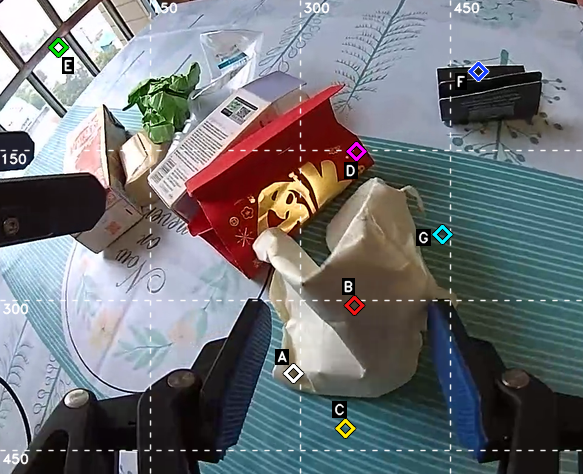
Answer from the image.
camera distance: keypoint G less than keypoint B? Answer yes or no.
No
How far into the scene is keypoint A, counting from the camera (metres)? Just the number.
0.158
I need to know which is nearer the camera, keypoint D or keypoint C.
keypoint C
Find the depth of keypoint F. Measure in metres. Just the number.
0.195
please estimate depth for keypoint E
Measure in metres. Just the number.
0.581
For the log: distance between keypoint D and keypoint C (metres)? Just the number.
0.136
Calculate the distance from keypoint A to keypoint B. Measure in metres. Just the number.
0.060
